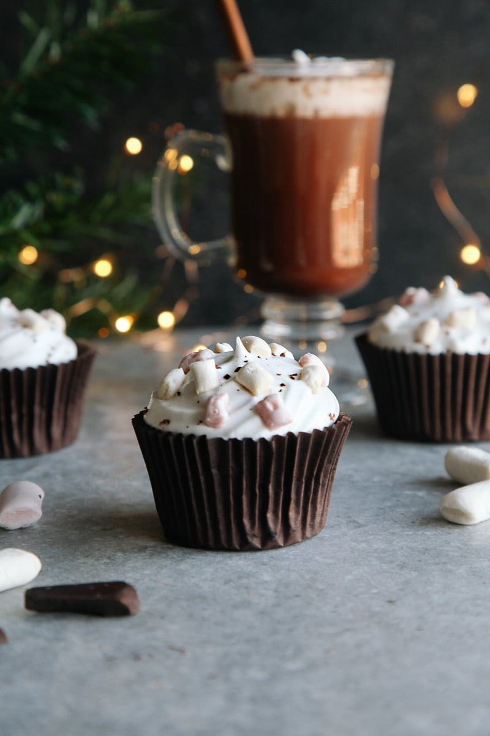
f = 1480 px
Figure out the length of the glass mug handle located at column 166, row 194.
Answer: 2.4 inches.
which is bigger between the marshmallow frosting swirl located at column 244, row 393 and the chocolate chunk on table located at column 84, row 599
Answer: The marshmallow frosting swirl.
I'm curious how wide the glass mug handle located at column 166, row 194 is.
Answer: 1.5 inches.
